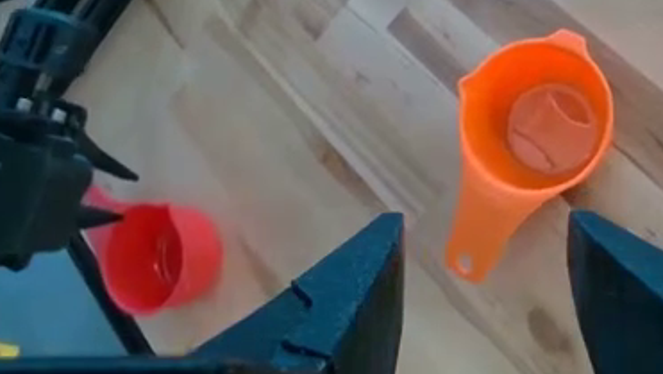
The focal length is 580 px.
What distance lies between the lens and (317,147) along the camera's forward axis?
1.425 ft

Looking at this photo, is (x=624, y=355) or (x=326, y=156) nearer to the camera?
(x=624, y=355)

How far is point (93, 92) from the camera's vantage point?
0.563 m

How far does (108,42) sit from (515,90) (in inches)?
15.16

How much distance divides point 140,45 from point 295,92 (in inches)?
6.82

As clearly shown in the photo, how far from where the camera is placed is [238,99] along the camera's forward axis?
475 millimetres

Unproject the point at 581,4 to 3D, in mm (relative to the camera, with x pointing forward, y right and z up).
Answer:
(335, 157, 115)

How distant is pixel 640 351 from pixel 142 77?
1.691ft

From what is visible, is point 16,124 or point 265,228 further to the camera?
point 265,228

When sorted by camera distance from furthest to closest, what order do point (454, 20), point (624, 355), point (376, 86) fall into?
point (376, 86) → point (454, 20) → point (624, 355)

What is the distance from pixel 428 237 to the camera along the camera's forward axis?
386mm

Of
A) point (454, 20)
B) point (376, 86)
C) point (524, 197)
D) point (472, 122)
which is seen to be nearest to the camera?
point (524, 197)

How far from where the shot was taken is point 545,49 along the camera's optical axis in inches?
11.83

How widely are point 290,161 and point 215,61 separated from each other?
0.374 ft

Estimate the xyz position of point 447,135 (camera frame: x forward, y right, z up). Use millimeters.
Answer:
(381, 78, 35)

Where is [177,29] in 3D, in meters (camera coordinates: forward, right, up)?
(0.514, -0.128, 0.135)

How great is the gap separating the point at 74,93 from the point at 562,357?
481mm

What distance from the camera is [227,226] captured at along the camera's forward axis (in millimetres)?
474

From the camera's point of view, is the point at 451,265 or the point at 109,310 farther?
the point at 109,310

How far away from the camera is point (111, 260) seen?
0.465m

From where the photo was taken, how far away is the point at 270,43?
0.461 metres

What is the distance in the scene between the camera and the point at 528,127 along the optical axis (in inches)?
13.79

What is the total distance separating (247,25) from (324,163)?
13.5cm
